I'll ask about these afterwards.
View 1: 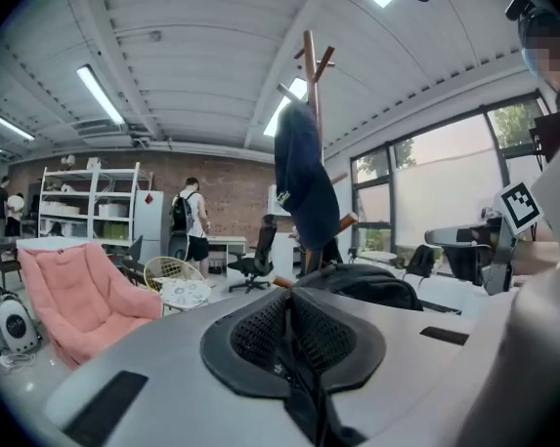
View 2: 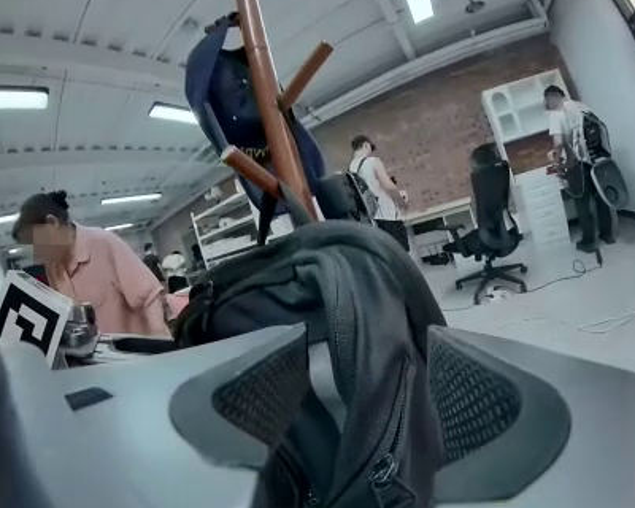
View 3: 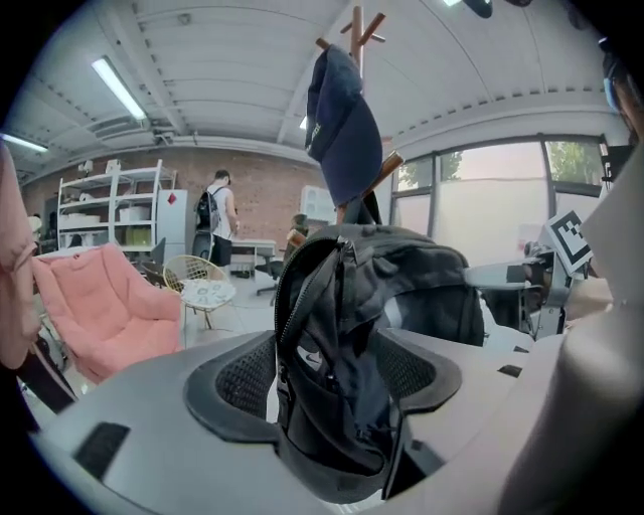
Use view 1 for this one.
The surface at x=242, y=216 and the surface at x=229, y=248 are 0.89 metres apart.
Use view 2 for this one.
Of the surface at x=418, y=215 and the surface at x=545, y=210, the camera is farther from the surface at x=418, y=215.
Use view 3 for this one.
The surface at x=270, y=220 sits 3.06 metres from the camera.
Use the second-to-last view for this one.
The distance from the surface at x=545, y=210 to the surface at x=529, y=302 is 1.19 metres.
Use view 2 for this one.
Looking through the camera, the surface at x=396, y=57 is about 2.46 metres away.
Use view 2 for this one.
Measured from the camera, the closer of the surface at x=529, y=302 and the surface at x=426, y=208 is the surface at x=529, y=302.
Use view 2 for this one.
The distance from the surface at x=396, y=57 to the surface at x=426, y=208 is 2.18 metres.
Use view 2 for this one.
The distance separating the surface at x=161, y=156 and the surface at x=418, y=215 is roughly 4.19 metres.
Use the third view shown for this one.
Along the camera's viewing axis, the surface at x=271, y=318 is 1.59 metres out.
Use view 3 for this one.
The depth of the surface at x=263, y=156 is 2.70 metres.
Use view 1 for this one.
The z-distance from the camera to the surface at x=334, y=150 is 3.01 metres.
